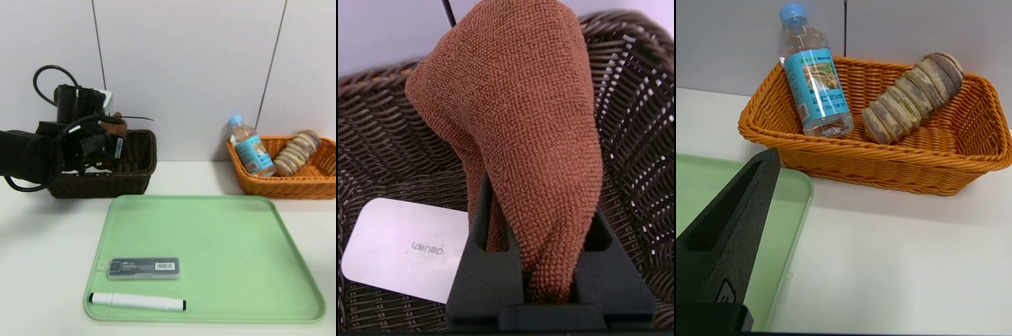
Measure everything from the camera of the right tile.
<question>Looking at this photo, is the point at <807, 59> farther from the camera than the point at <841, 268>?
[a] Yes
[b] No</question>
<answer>a</answer>
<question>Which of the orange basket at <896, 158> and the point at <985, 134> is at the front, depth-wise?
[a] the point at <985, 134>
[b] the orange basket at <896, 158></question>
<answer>b</answer>
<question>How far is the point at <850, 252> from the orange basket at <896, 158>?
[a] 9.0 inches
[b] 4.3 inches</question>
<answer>b</answer>
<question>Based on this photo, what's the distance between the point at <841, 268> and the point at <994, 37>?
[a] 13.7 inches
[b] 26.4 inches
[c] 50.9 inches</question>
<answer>a</answer>
